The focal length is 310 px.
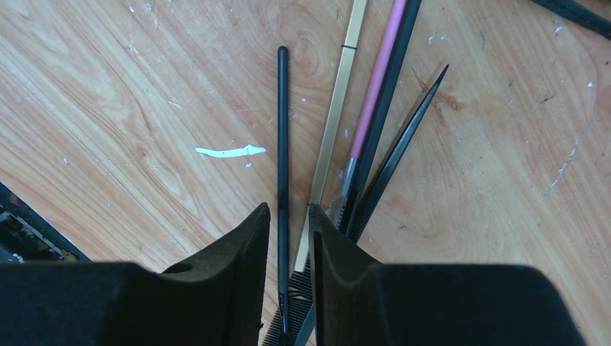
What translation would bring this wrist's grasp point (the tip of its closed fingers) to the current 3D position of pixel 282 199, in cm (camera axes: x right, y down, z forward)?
(-0.4, -0.5, 0.7)

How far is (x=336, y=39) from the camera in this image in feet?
0.432

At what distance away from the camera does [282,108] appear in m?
0.140

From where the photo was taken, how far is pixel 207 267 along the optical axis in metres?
0.073

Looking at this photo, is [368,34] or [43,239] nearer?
[368,34]

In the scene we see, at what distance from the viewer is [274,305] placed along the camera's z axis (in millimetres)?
185

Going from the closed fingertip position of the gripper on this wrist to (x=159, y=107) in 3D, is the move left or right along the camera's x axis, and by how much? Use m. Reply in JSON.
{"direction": "left", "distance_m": 0.061}

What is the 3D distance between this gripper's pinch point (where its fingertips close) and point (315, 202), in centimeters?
1.5

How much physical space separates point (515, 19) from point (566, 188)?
0.282 feet

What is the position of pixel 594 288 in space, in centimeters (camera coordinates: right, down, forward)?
(16.2, 6.5, 17.1)

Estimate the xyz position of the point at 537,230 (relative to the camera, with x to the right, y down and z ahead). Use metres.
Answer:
(0.122, 0.031, 0.160)

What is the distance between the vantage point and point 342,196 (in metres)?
0.155

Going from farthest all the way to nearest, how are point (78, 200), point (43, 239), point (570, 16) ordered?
point (43, 239)
point (78, 200)
point (570, 16)

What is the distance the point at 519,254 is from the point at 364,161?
0.103 m

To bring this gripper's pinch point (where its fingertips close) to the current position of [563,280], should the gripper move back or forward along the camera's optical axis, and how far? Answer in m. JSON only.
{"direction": "forward", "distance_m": 0.021}

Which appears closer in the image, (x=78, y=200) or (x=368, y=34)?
(x=368, y=34)

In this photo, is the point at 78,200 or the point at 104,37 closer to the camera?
the point at 104,37

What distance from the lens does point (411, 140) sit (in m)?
0.145

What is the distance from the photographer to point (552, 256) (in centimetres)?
16.5

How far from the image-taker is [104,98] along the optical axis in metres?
0.144

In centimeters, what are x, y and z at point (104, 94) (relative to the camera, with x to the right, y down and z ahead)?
(-9.2, -3.6, 14.4)

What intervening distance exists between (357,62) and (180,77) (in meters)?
0.080

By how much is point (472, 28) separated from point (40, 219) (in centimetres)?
26.0

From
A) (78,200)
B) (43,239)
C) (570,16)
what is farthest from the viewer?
(43,239)

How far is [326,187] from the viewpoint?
156 mm

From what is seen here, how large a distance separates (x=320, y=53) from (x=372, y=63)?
0.023 metres

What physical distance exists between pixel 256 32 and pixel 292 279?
129mm
